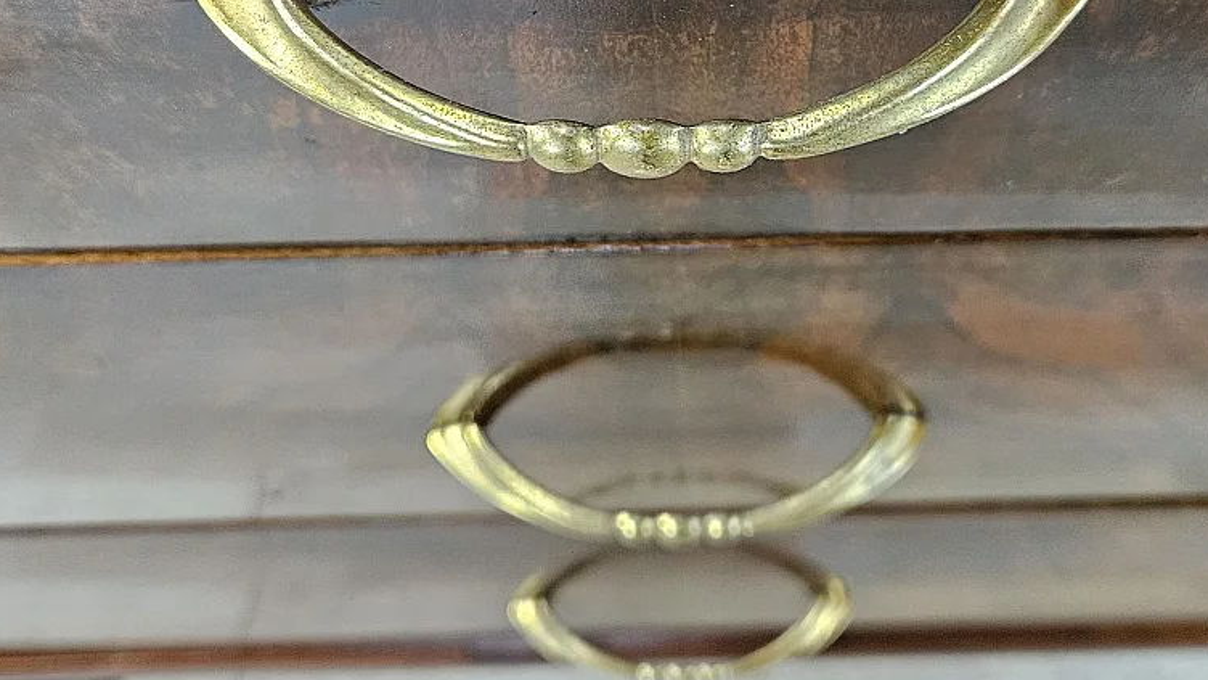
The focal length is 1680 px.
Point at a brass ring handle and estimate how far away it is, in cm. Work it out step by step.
Location: (646, 143)
Edge pixels: (257, 63), (1072, 20)
Span in pixels = √((1072 - 257)² + (63 - 20)²) = 816 px
Real span ≈ 12.4 cm
Distance from the camera = focal length · real span / span in pixels = 1680 · 12.4 / 816 = 25.5 cm
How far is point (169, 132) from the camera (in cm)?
29.3
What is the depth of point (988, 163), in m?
0.310
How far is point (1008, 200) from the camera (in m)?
0.321
